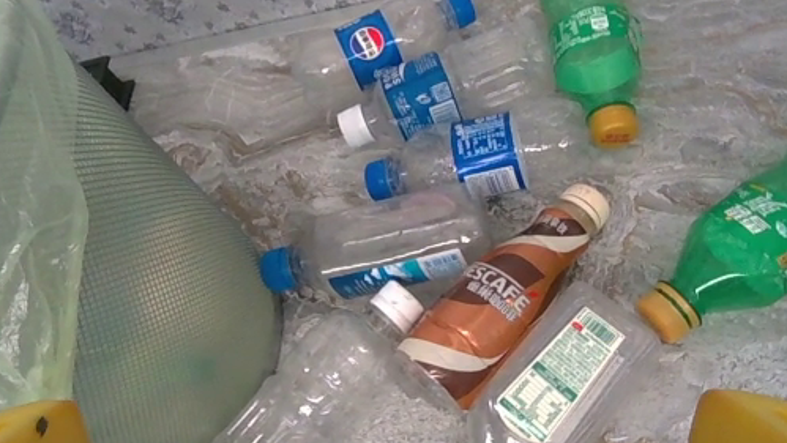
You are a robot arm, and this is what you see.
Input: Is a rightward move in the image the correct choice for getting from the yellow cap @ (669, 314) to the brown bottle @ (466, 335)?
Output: no
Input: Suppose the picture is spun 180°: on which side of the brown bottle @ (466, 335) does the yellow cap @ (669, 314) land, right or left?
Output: left
